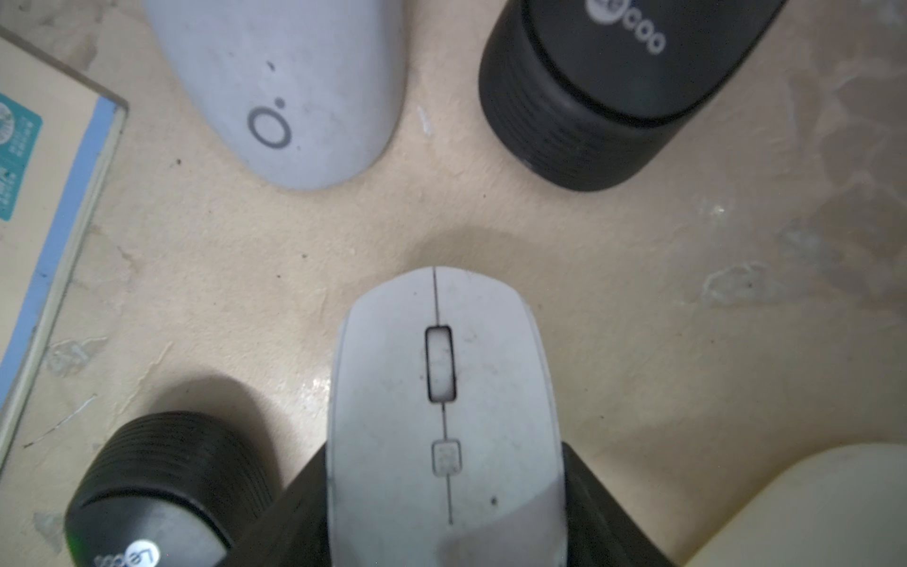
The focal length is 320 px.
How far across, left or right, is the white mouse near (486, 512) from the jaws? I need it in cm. 0.8 centimeters to the right.
